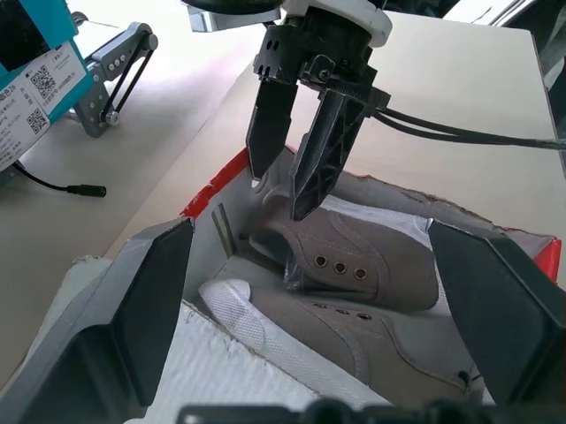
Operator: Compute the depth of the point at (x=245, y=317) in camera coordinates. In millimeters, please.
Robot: approx. 178 mm
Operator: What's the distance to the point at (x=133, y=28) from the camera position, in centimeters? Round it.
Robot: approx. 36 cm
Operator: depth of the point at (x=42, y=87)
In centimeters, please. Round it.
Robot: approx. 27 cm
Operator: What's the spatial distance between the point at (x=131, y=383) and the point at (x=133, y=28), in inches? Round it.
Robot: approx. 16 in
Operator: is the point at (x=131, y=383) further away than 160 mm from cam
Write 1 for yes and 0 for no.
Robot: 0
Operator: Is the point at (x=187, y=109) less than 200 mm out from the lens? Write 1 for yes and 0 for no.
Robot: 0
